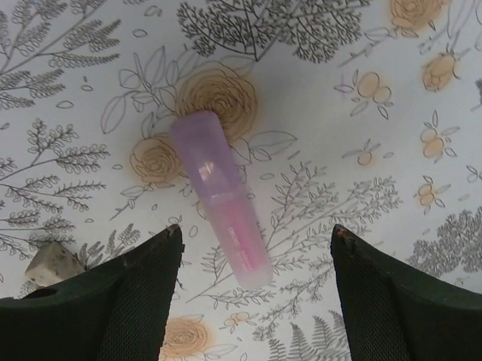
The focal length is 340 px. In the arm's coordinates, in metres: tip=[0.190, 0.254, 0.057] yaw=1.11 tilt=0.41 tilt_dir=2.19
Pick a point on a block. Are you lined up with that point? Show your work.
Block: at (54, 264)
Going straight down, the gripper lands at: (244, 195)
Error right in the picture ≈ -0.102 m
Error up in the picture ≈ -0.031 m
Picture right, in the arm's axes = (cos(yaw), sin(yaw)) = (cos(1.11), sin(1.11)) = (0.445, 0.896)
Picture up, in the arm's axes = (-sin(yaw), cos(yaw)) = (-0.896, 0.445)
Move = error right × picture right + error up × picture up = -0.102 × (0.445, 0.896) + (-0.031) × (-0.896, 0.445) = (-0.018, -0.105) m
Target = tip + move = (0.190, 0.254) + (-0.018, -0.105) = (0.172, 0.149) m
Distance to move = √((-0.018)² + (-0.105)²) = 0.107 m
Lined up (within 0.02 m)? 0.107 ≥ 0.02, so no
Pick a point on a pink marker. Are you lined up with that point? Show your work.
Pink marker: at (198, 136)
Going straight down, the gripper lands at: (244, 195)
Error right in the picture ≈ -0.020 m
Error up in the picture ≈ 0.037 m
Picture right, in the arm's axes = (cos(yaw), sin(yaw)) = (cos(1.11), sin(1.11)) = (0.445, 0.896)
Picture up, in the arm's axes = (-sin(yaw), cos(yaw)) = (-0.896, 0.445)
Move = error right × picture right + error up × picture up = -0.020 × (0.445, 0.896) + 0.037 × (-0.896, 0.445) = (-0.042, -0.001) m
Target = tip + move = (0.190, 0.254) + (-0.042, -0.001) = (0.148, 0.253) m
Distance to move = √((-0.042)² + (-0.001)²) = 0.042 m
Lined up (within 0.02 m)? 0.042 ≥ 0.02, so no
